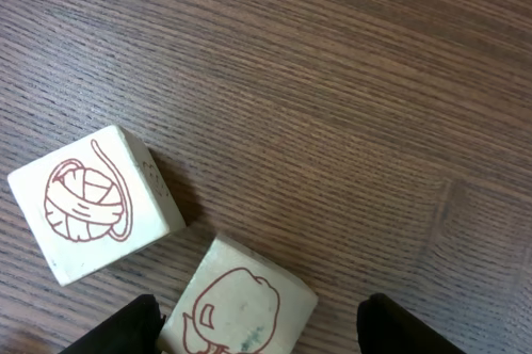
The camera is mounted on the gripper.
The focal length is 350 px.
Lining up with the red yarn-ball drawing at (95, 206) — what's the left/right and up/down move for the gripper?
4.0cm to the left, then 3.2cm up.

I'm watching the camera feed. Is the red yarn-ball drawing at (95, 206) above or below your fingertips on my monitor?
Above.

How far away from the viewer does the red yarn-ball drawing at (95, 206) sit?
Approx. 8.3cm.

